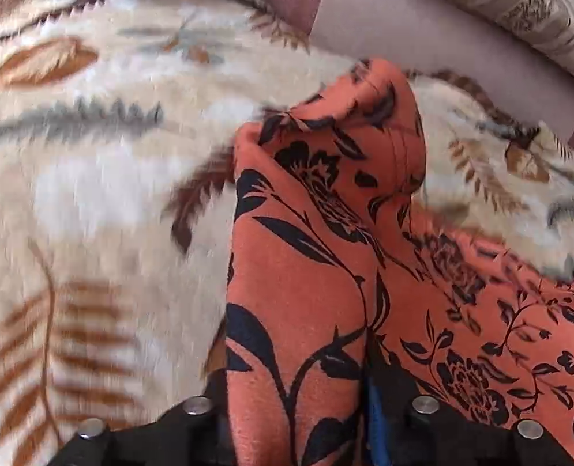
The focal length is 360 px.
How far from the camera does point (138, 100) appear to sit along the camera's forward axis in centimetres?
31.0

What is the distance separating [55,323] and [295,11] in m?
0.560

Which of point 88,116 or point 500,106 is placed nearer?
point 88,116

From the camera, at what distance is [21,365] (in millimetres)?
150

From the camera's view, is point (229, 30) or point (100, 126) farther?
point (229, 30)

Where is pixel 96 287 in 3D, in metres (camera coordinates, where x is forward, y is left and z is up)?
(0.198, 0.121, -0.033)

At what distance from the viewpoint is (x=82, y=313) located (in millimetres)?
184

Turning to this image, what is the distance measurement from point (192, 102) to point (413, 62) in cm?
42.1

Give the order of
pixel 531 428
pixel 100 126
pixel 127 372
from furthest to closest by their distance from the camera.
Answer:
pixel 100 126 → pixel 127 372 → pixel 531 428

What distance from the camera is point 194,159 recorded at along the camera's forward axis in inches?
11.46

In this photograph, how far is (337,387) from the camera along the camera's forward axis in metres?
0.088

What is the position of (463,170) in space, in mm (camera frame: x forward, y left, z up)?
(431, -237, 87)

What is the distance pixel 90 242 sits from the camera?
0.708 ft

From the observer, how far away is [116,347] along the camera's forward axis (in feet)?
0.597

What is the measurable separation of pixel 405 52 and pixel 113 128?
495mm

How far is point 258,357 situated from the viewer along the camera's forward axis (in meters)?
0.086

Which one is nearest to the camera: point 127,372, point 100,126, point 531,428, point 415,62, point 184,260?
point 531,428

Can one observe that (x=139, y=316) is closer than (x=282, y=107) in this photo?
Yes

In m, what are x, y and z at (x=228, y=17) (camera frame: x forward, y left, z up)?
(0.456, 0.091, 0.324)

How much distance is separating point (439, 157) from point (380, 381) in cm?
40.4

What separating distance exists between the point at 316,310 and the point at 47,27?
511 millimetres

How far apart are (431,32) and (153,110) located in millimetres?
490

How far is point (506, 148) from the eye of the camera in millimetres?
539
